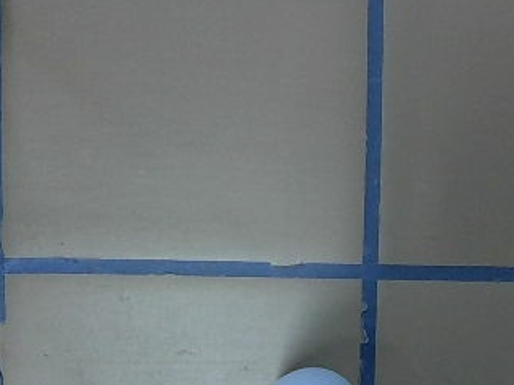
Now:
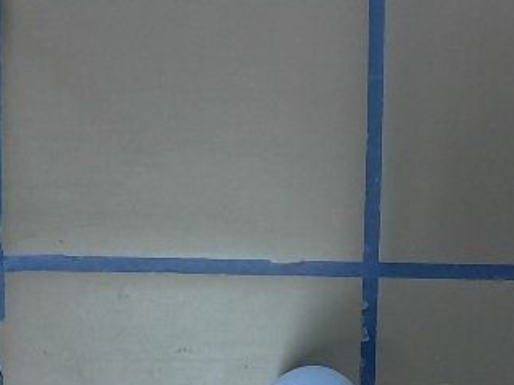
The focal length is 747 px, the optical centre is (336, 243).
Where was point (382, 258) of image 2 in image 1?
[382, 260]
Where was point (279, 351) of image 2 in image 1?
[279, 353]
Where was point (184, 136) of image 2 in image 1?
[184, 138]
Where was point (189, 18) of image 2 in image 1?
[189, 21]
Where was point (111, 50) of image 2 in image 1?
[112, 53]
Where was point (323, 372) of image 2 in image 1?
[322, 374]
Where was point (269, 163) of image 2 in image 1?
[269, 165]
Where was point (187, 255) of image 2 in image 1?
[187, 257]
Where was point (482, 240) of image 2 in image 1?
[481, 242]
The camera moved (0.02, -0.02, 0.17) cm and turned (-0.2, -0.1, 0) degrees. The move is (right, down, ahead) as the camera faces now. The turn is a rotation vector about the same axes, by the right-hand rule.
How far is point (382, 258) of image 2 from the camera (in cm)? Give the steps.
Same point in image 1: (382, 260)
Lens distortion: small
Without the rotation = (382, 260) rotated by (0.2, 0.1, 0) degrees = (383, 257)
Parallax in x = 383 − 382 = 1 px, too small to triangulate
Depth by eye ≈ 47.7 cm
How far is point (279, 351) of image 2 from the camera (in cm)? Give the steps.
Same point in image 1: (279, 353)
Lens distortion: small
Without the rotation = (279, 353) rotated by (0.2, 0.1, 0) degrees = (280, 350)
Parallax in x = 280 − 279 = 1 px, too small to triangulate
Depth by eye ≈ 48.2 cm
